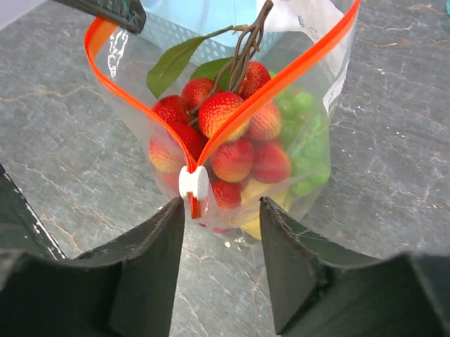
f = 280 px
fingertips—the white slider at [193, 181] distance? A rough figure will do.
2 cm
